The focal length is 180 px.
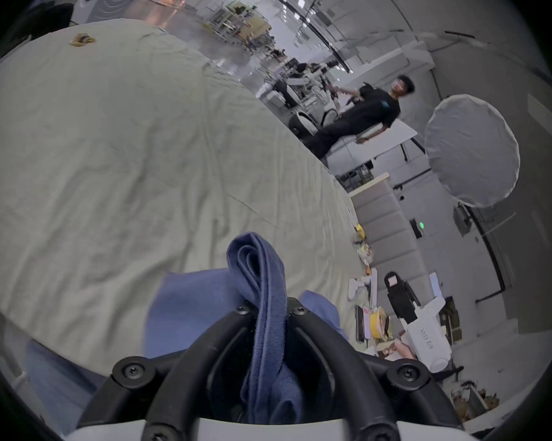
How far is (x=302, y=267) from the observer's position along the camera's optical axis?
0.49 meters

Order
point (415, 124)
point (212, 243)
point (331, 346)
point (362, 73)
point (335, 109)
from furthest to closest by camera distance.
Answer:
point (415, 124) → point (362, 73) → point (335, 109) → point (212, 243) → point (331, 346)

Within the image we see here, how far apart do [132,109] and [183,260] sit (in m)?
0.34

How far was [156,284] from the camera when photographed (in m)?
0.20

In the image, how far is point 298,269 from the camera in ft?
1.55

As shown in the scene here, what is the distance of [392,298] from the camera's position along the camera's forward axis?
0.29 metres

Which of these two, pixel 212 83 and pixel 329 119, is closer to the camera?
pixel 212 83

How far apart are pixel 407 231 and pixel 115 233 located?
1.29m

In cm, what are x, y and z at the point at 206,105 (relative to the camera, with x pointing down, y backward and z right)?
(-35.7, -46.2, -21.2)

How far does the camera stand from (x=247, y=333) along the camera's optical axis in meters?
0.08

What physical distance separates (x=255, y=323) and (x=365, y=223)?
1.30m

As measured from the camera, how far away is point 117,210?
0.633 ft

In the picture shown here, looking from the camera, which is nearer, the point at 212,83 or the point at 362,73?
the point at 212,83

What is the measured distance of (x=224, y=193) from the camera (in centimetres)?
37.8

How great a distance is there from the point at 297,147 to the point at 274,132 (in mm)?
193

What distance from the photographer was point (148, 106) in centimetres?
29.0

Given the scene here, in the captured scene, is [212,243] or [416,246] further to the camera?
[416,246]

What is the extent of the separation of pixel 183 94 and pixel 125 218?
41.5cm

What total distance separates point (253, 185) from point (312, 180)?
0.47 meters

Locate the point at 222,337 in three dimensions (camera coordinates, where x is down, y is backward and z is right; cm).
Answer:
(5.0, -6.6, -2.3)

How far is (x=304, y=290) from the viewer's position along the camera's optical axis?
0.46 metres

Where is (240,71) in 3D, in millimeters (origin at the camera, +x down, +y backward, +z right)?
(-2870, -2695, -659)

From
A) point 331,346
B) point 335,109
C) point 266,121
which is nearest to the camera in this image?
point 331,346
